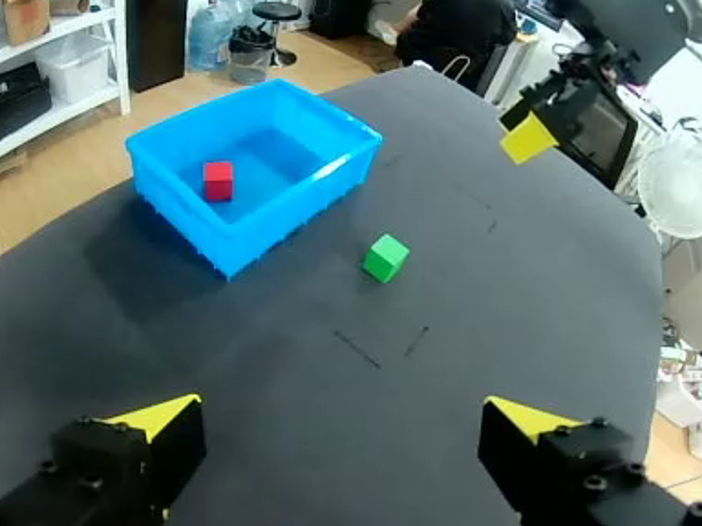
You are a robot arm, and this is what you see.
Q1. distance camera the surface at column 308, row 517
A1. It's roughly 230mm from the lens.

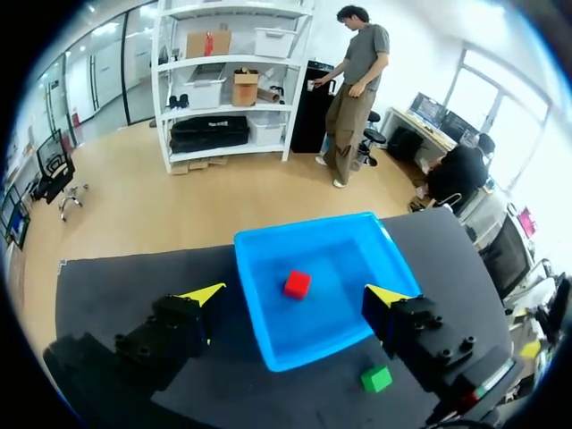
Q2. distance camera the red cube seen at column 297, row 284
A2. It's roughly 234mm from the lens.

